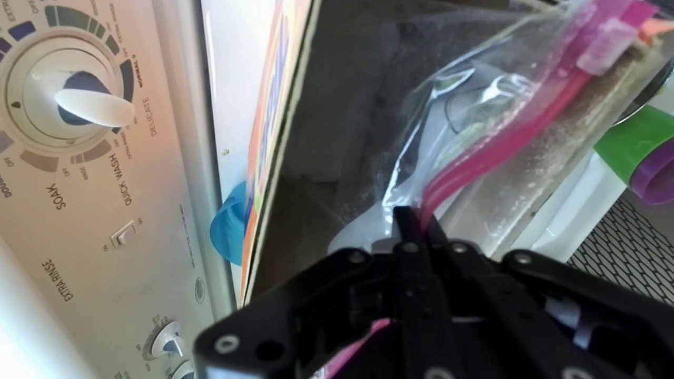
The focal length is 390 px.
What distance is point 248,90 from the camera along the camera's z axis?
344 mm

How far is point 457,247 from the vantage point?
127 millimetres

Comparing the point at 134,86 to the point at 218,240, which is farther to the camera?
the point at 218,240

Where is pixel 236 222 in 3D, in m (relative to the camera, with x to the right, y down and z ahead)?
(-0.108, 0.033, 0.406)

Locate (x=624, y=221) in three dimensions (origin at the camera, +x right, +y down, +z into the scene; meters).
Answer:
(0.761, 0.082, 1.035)

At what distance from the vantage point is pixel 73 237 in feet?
0.844

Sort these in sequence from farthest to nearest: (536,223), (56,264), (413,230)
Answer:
1. (536,223)
2. (56,264)
3. (413,230)

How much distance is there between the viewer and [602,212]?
1.783 feet

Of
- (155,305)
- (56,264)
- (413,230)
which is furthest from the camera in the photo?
(155,305)

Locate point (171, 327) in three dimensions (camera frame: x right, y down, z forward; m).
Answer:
(-0.178, 0.144, 0.408)

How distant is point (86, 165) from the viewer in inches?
9.63

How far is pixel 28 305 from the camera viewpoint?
0.773ft

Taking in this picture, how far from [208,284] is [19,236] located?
282 millimetres

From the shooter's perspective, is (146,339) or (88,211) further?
(146,339)

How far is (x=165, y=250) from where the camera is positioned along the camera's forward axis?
35.9 centimetres

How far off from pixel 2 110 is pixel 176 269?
0.233 m

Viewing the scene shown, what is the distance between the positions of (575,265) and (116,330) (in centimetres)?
94.3

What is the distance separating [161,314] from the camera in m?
0.391

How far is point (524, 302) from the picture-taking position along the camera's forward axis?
9.3 centimetres

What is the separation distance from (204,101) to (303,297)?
293 millimetres

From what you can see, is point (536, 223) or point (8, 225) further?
point (536, 223)

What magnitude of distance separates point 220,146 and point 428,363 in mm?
339

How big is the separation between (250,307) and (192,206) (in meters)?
0.322
